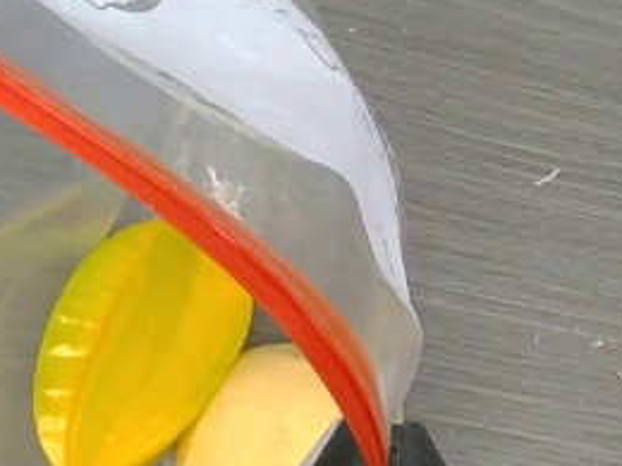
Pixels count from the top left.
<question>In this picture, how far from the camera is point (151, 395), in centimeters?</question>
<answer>30.1 centimeters, roughly.</answer>
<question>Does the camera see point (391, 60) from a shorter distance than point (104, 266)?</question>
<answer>No</answer>
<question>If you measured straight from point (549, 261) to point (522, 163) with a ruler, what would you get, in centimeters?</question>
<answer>The distance is about 4.3 centimeters.</answer>
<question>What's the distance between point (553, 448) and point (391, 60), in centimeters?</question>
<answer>About 17.3 centimeters, straight-line.</answer>
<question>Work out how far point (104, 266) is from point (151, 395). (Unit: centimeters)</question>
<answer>Around 4.4 centimeters.</answer>
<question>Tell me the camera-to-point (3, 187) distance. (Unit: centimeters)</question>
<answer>Roughly 37.6 centimeters.</answer>
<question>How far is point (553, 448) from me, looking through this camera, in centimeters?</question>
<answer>Maybe 36.3 centimeters.</answer>
